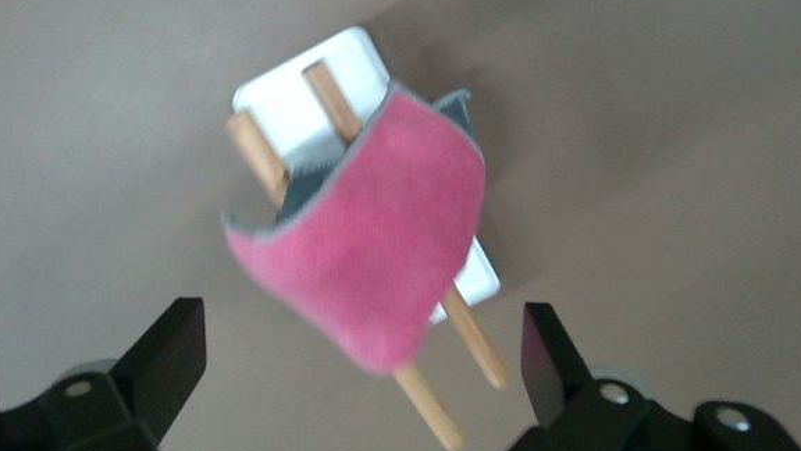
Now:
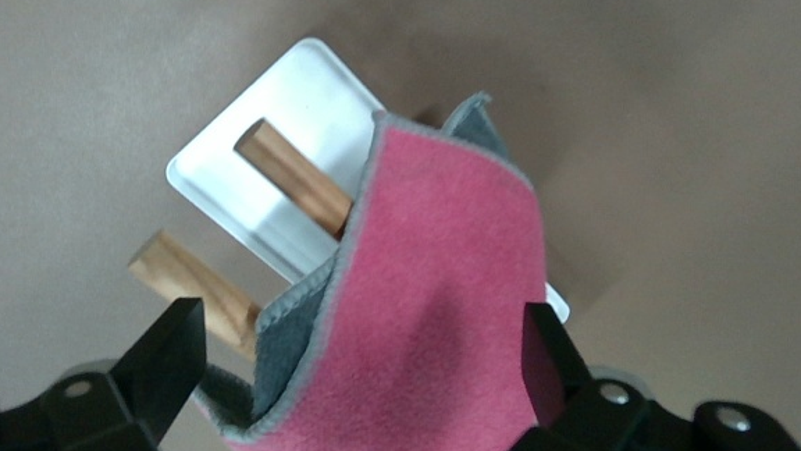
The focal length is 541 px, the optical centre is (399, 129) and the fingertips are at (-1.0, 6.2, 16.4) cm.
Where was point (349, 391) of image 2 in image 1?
[336, 226]
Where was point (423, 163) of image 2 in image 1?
[413, 118]
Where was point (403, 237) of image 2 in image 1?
[390, 155]
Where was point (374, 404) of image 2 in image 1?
[348, 241]
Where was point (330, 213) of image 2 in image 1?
[347, 129]
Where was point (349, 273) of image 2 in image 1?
[351, 163]
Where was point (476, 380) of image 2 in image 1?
[412, 252]
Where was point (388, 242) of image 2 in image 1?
[379, 155]
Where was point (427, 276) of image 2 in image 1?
[398, 181]
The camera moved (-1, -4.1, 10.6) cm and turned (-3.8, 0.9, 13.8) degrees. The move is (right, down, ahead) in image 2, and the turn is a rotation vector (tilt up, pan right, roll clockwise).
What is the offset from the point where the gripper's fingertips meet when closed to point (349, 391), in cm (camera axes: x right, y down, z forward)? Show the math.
In image 1: (336, 226)
Lens distortion: small
Corrected for the turn = (336, 226) rotated by (3.8, -0.9, -13.8) degrees = (349, 203)
Parallax in y = 203 − 391 = -188 px
Pixels from centre = 203 − 129 = 74 px
Depth = (focal length × move down − pixels from centre × move ahead) / parallax = (541 × (-4.1) − 74 × 10.6) / (-188) = (-2218.1 − 784.4) / (-188) = -3002.5 / (-188) = 16.0 cm
Right of the camera = (x − centre x) × depth / focal length = (349 − 399) × 16.0 / 541 = -1.5 cm
Down from the camera = (y − centre y) × depth / focal length = (391 − 129) × 16.0 / 541 = 7.7 cm
From the fingertips = (right, down, depth) − fingertips = (-1.5, 7.7, 16.0) − (-1.0, 6.2, 16.4) = (-0.5, 1.5, -0.4) cm
Would the fingertips close on that exact spot? maybe
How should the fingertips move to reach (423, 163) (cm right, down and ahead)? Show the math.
In image 1: (413, 118)
Lens distortion: small
Corrected for the turn = (413, 118) rotated by (3.8, -0.9, -13.8) degrees = (397, 80)
Parallax in y = 80 − 163 = -83 px
Pixels from centre = 80 − 129 = -49 px
Depth = (focal length × move down − pixels from centre × move ahead) / parallax = (541 × (-4.1) − (-49) × 10.6) / (-83) = (-2218.1 − (-519.4)) / (-83) = -1698.7 / (-83) = 20.5 cm
Right of the camera = (x − centre x) × depth / focal length = (423 − 399) × 20.5 / 541 = 0.9 cm
Down from the camera = (y − centre y) × depth / focal length = (163 − 129) × 20.5 / 541 = 1.3 cm
From the fingertips = (right, down, depth) − fingertips = (0.9, 1.3, 20.5) − (-1.0, 6.2, 16.4) = (1.9, -4.9, 4.1) cm
Would the fingertips close on that exact spot? no
